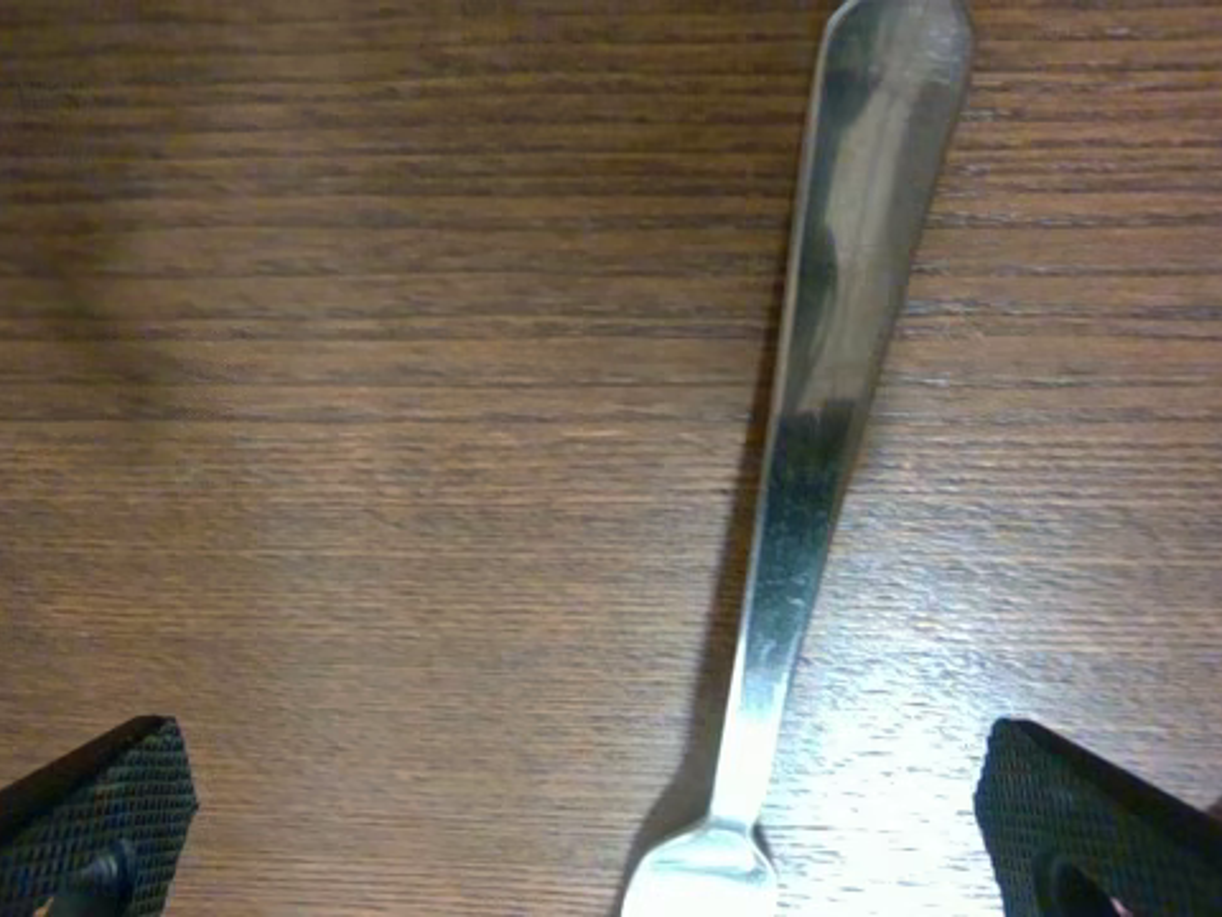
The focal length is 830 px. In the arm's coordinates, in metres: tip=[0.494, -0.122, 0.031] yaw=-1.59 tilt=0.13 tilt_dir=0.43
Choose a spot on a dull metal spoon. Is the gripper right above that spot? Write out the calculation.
Dull metal spoon: pixel (897, 42)
Where the gripper would land: (589, 601)
Gap right in the picture ≈ 0.037 m
Gap up in the picture ≈ 0.080 m
Picture right, in the arm's axes = (cos(yaw), sin(yaw)) = (cos(-1.59), sin(-1.59)) = (-0.019, -1.000)
Picture up, in the arm's axes = (-sin(yaw), cos(yaw)) = (1.000, -0.019)
Move = gap right * picture right + gap up * picture up = 0.037 * (-0.019, -1.000) + 0.080 * (1.000, -0.019) = (0.079, -0.039) m
Target = tip + move = (0.494, -0.122) + (0.079, -0.039) = (0.573, -0.161) m
Distance to move = sqrt(0.079^2 + (-0.039)^2) = 0.088 m
Lined up (within 0.02 m)? 0.088 >= 0.02, so no
